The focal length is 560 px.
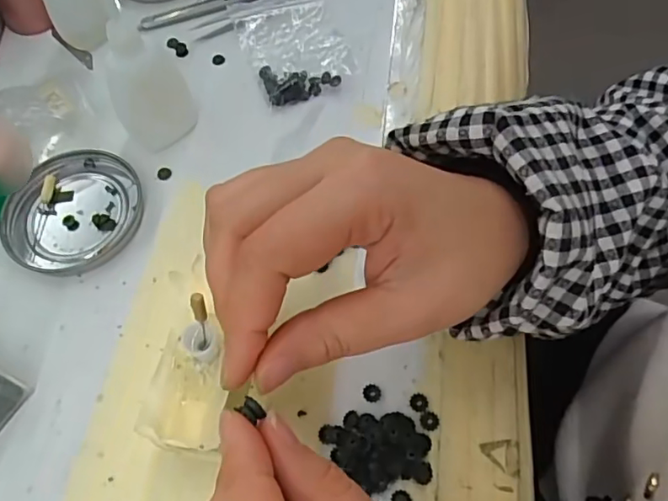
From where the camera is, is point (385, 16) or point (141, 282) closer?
point (141, 282)

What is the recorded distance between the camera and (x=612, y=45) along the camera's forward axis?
175.0 centimetres

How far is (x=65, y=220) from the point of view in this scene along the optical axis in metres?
0.310

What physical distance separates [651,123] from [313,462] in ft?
0.769

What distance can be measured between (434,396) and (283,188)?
0.135 m

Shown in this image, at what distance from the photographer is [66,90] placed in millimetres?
347

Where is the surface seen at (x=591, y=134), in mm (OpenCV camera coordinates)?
(111, -50, 247)

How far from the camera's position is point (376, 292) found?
0.615ft

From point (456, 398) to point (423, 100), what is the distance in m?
0.181

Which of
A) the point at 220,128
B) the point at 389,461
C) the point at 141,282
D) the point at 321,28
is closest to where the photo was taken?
the point at 389,461

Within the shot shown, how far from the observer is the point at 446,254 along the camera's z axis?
0.185 meters

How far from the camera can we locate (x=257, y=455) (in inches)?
6.19

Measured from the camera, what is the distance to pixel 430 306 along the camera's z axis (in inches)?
7.31

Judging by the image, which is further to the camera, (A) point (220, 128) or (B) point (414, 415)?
(A) point (220, 128)

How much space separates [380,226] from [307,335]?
0.136ft

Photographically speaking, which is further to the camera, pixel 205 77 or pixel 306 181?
pixel 205 77

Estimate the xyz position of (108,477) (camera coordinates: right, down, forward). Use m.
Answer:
(-0.102, 0.102, 0.251)

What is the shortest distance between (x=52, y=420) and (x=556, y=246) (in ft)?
0.773

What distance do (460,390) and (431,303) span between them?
0.096 metres

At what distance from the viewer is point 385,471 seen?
0.811ft

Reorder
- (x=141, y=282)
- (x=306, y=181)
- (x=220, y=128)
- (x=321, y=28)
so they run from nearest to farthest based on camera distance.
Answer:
1. (x=306, y=181)
2. (x=141, y=282)
3. (x=220, y=128)
4. (x=321, y=28)

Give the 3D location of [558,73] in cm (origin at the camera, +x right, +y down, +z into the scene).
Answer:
(69.0, -54.7, 175.0)

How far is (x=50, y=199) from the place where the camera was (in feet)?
1.046
